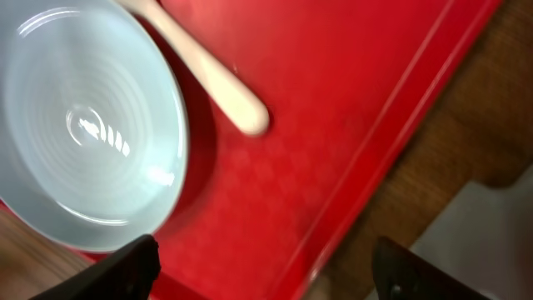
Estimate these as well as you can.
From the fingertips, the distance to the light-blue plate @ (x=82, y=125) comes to eighteen centimetres.
